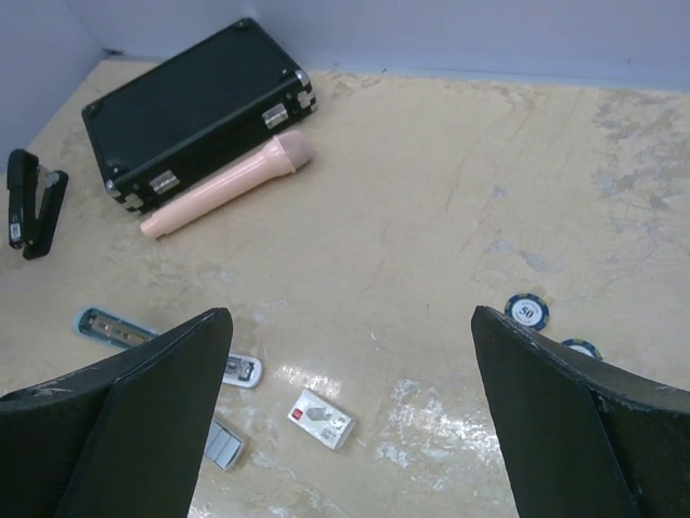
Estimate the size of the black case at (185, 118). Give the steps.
Physical size ≈ 28.9 cm
Edge pixels: (101, 169), (289, 56)
Size in the image = √((289 − 101)² + (169 − 56)²) = 219 px
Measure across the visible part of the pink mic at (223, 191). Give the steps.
Physical size ≈ 22.9 cm
Edge pixels: (152, 237), (306, 140)
Size in the image = √((306 − 152)² + (237 − 140)²) = 182 px
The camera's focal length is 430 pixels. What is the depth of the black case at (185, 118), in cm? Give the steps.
Distance = focal length × physical size / size in the image = 430 × 28.9 / 219 = 56.7 cm
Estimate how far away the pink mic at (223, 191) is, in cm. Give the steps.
Distance = focal length × physical size / size in the image = 430 × 22.9 / 182 = 54.1 cm
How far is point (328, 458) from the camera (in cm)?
37.8
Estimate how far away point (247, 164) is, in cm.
52.4
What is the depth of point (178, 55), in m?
0.63
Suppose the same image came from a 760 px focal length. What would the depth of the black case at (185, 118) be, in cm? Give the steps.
Distance = focal length × physical size / size in the image = 760 × 28.9 / 219 = 100.3 cm
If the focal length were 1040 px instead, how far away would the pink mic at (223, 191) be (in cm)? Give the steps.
Distance = focal length × physical size / size in the image = 1040 × 22.9 / 182 = 130.9 cm
